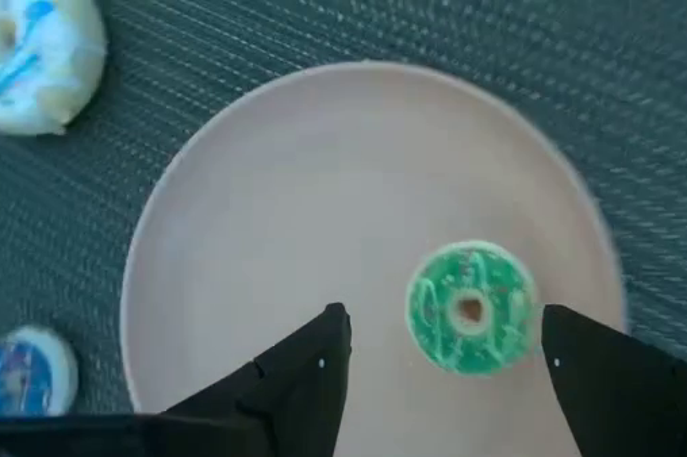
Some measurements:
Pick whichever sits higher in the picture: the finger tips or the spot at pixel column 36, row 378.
the finger tips
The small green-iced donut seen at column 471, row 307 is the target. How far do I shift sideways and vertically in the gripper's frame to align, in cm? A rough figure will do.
1 right / 2 down
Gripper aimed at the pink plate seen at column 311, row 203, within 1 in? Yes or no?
no
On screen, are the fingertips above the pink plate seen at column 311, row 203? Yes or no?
no
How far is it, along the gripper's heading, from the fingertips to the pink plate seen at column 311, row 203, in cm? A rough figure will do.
9
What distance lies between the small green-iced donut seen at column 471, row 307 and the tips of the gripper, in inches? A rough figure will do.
2
